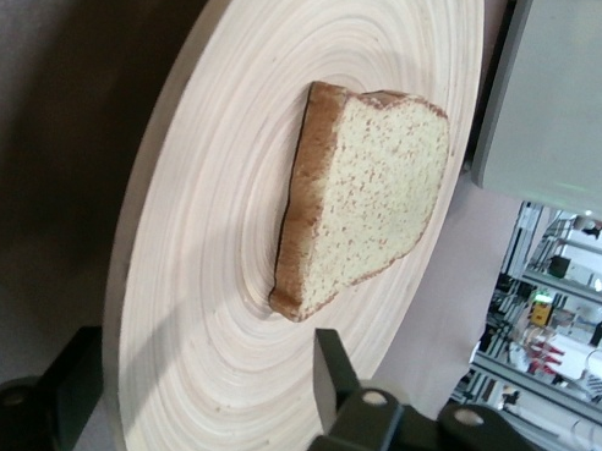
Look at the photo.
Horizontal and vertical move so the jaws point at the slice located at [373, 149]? right: 7.9 centimetres, then up: 7.4 centimetres
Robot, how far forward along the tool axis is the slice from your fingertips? roughly 8.3 centimetres
